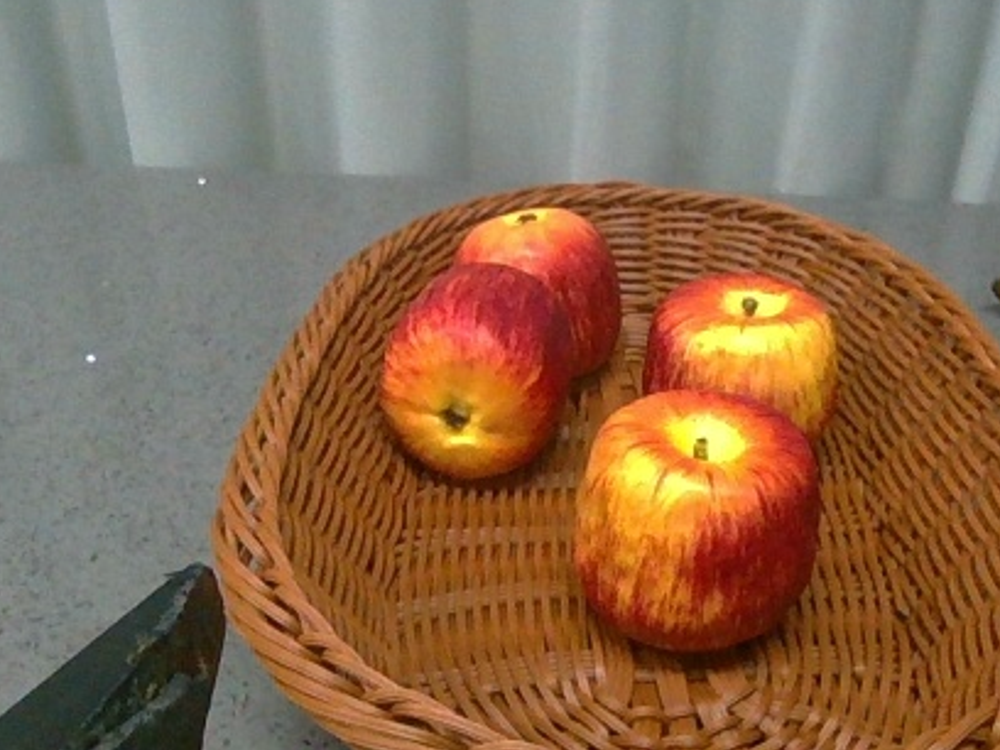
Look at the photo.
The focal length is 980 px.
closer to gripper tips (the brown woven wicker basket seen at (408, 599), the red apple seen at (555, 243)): The brown woven wicker basket.
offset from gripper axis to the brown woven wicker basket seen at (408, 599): 4.5 cm left / 13.8 cm down.
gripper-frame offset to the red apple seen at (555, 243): 0.2 cm right / 7.6 cm down / 27.5 cm forward.
